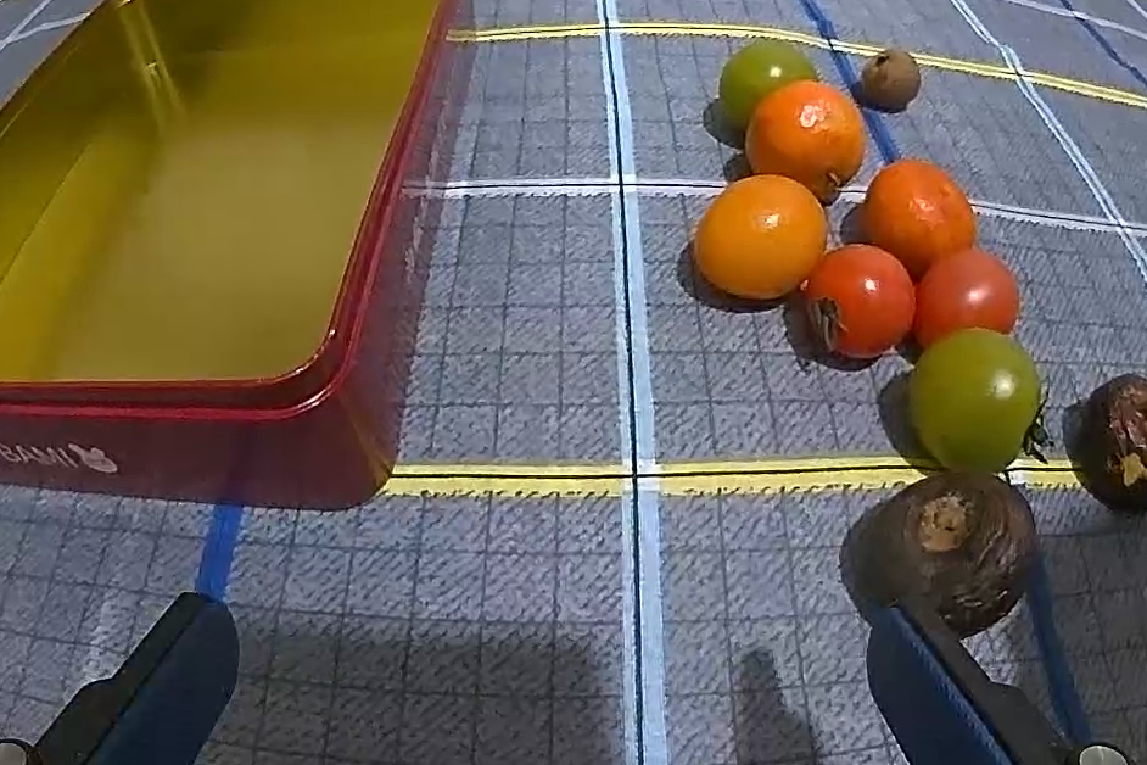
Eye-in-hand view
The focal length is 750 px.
To remove the green tomato near (975, 384) from the shot by discarding one half, right or left, which half goes?
Answer: right
If the image were flipped top to bottom before planning, on which side, left or right, would the dark brown fruit near (956, 543) appear?
Answer: right
With x increasing toward the image's left edge, which of the dark brown fruit near (956, 543) or the orange near (760, 235) has the smaller x?
Answer: the dark brown fruit
In the horizontal range covered by the orange near (760, 235) and the green tomato near (975, 384), is the green tomato near (975, 384) at the left or right end?
Answer: right
